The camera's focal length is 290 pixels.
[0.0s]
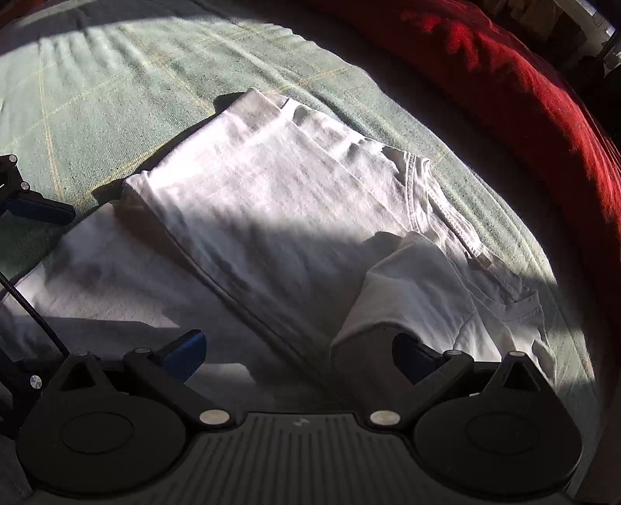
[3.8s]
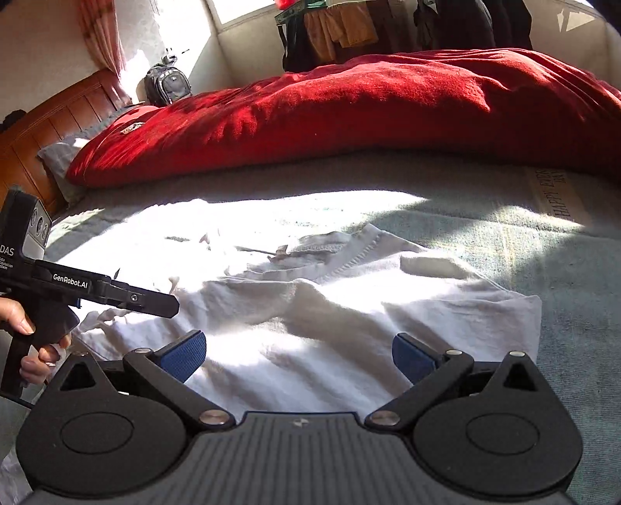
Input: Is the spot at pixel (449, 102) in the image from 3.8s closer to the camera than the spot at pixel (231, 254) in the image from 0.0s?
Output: no
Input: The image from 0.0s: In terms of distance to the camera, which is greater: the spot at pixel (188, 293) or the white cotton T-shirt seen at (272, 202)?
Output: white cotton T-shirt seen at (272, 202)
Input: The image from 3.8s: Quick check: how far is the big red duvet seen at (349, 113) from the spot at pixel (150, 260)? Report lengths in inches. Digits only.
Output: 13.6
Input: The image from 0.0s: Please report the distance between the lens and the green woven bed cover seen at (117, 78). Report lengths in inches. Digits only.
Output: 9.0
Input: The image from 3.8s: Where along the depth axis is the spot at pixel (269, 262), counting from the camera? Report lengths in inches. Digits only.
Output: 11.0
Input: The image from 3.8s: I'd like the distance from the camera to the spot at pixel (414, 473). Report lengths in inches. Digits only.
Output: 1.5
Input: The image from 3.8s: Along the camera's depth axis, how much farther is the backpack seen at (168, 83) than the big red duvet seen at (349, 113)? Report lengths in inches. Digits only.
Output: 42.4
